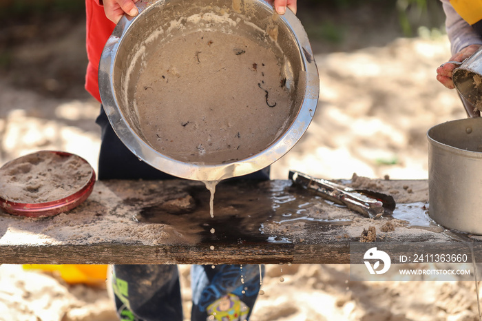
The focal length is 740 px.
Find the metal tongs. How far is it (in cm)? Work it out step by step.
Pixel: (346, 195)
Edges: (288, 176), (393, 209)
Apparent span = √((393 - 288)² + (209 - 176)²) = 110 px
Real span ≈ 17.0 cm
Depth = focal length × real span / apparent span = 740 × 17.0 / 110 = 114.4 cm
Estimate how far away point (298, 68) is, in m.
1.063
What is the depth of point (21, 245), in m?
1.063
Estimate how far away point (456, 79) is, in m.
1.109
